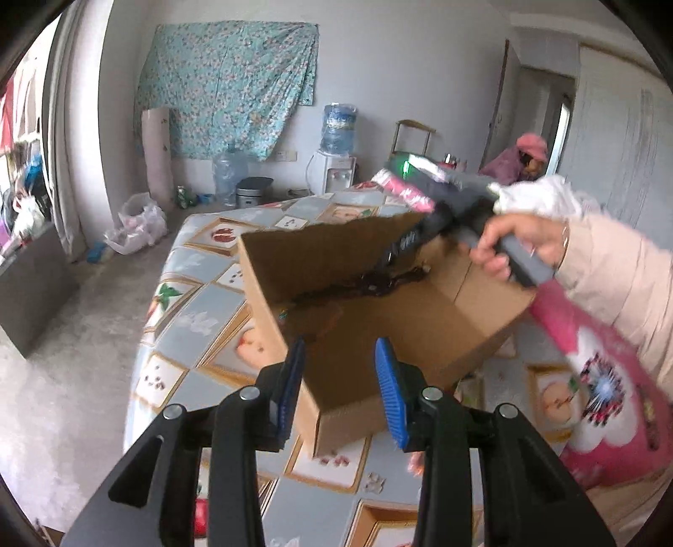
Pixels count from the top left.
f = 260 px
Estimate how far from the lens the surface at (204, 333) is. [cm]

29.6 centimetres

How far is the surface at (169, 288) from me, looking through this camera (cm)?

34.7 centimetres

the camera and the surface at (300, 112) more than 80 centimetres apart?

yep

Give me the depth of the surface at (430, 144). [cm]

201.7 centimetres

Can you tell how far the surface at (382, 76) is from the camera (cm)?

155.7 centimetres

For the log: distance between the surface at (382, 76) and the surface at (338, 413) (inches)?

89.3 inches

